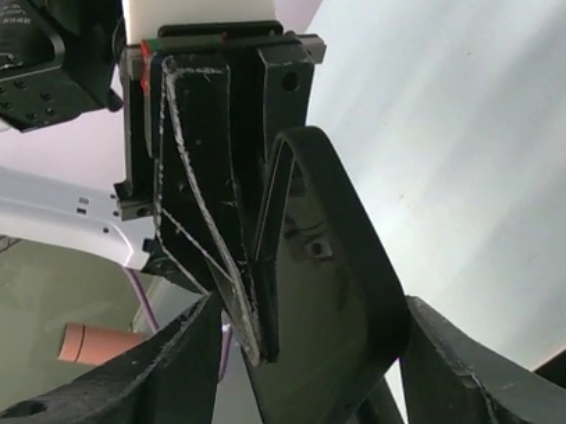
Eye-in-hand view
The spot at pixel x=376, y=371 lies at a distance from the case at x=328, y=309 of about 23 mm.
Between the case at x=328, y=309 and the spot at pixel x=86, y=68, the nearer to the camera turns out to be the case at x=328, y=309.
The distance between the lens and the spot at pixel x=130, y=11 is 194 mm.
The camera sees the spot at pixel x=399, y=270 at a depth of 429 mm.
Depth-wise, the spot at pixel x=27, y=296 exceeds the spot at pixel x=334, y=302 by 784 mm.
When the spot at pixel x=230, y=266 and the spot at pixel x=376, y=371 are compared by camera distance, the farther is the spot at pixel x=230, y=266.
